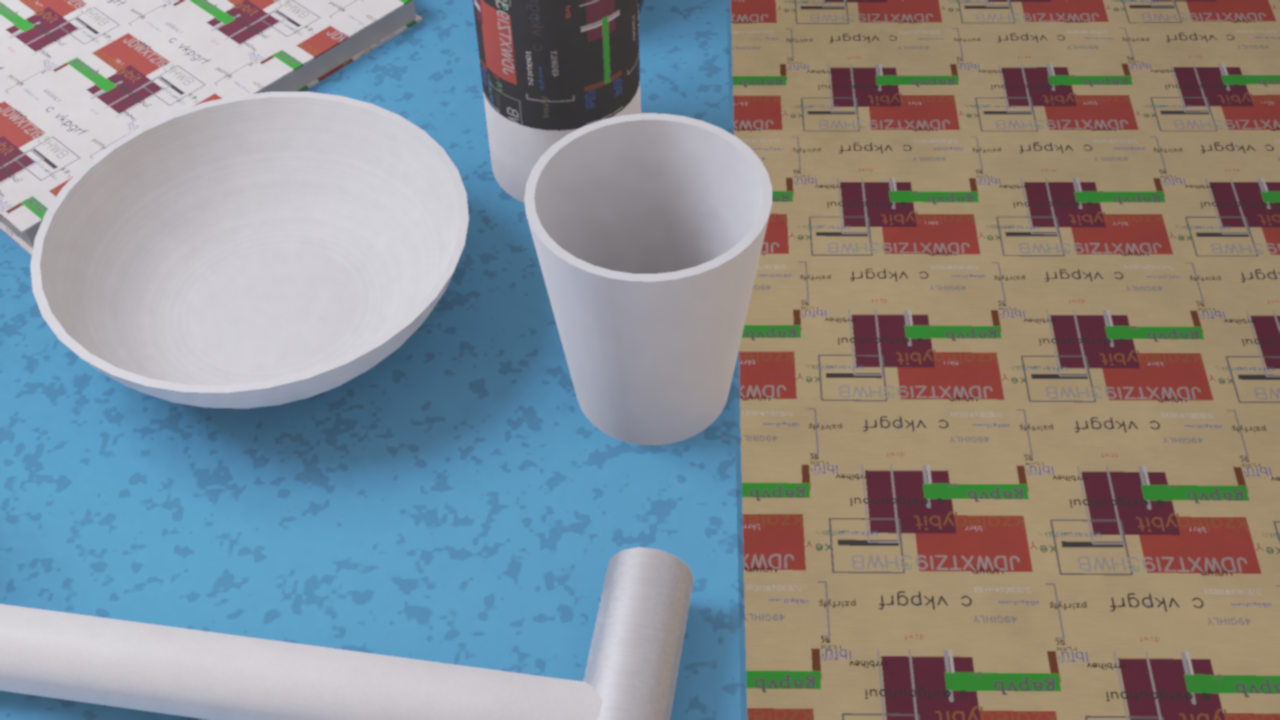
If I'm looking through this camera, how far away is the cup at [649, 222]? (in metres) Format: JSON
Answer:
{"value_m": 0.553}
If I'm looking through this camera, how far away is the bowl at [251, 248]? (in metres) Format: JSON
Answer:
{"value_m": 0.614}
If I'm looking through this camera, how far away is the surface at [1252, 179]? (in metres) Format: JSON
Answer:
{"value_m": 1.544}
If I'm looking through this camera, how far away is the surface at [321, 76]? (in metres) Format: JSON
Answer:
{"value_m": 0.688}
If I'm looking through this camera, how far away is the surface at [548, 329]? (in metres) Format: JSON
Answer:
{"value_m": 0.589}
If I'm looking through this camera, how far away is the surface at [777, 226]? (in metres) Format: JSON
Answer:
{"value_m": 1.514}
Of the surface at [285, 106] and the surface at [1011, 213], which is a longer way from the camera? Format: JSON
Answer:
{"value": "surface at [1011, 213]"}
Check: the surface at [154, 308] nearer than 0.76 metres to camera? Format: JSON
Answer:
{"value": true}
